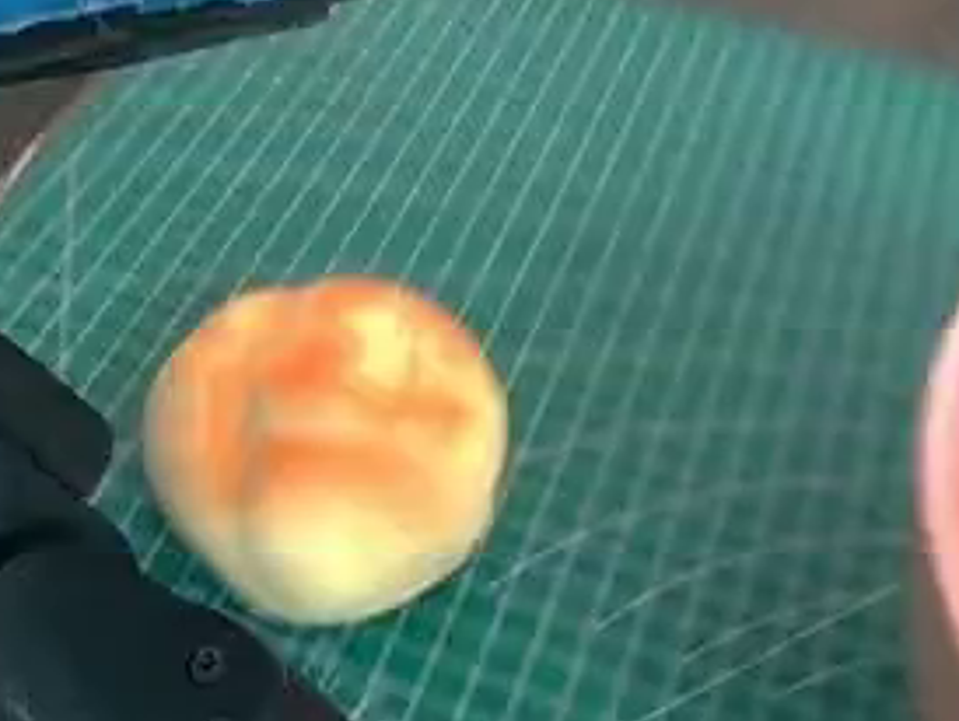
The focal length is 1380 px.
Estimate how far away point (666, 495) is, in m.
0.33
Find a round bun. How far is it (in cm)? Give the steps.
Position in the image: (330, 418)
Endpoints: (214, 316), (452, 568)
Size in the image = sqrt((452 - 214)^2 + (568 - 316)^2) = 347 px
Physical size ≈ 7.6 cm
Depth = focal length * physical size / size in the image = 1380 * 7.6 / 347 = 30.2 cm
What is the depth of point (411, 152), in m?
0.41
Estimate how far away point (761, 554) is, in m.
0.32
